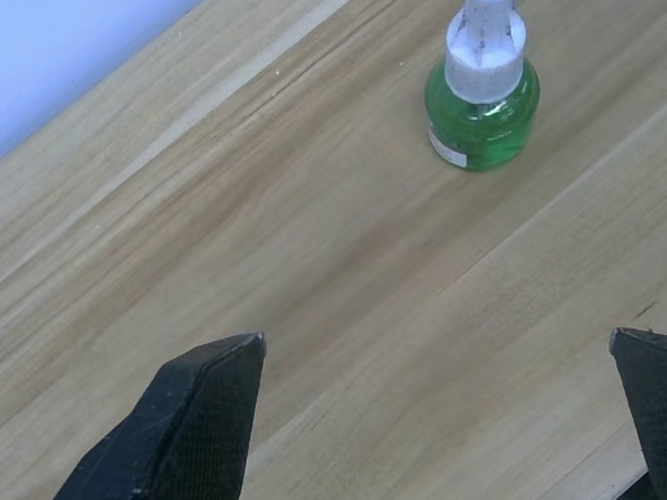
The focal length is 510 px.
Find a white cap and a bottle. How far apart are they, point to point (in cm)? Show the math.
White cap: at (487, 31), depth: about 15.9 cm
Bottle: at (482, 90), depth: about 17.8 cm
Offset in the image plane: about 1.0 cm
Depth offset = 17.8 - 15.9 = 1.9 cm
Straight-line distance = sqrt(offset in the image plane^2 + depth offset^2) = sqrt(1.0^2 + 1.9^2) = 2.1 cm
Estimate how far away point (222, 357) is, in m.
0.08
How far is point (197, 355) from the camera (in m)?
0.09
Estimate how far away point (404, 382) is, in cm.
21.8
